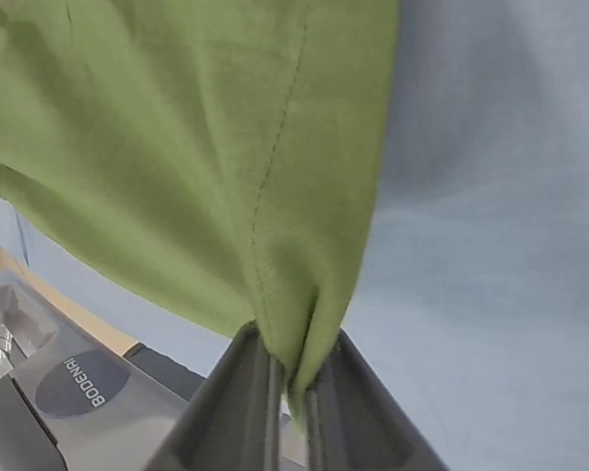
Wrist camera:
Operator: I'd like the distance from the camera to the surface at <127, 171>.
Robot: 16 cm
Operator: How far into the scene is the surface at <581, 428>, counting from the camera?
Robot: 9 cm
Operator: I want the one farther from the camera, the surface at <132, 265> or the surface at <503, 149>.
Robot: the surface at <132, 265>
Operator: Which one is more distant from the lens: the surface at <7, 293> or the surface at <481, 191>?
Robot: the surface at <7, 293>
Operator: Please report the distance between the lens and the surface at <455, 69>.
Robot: 8 cm
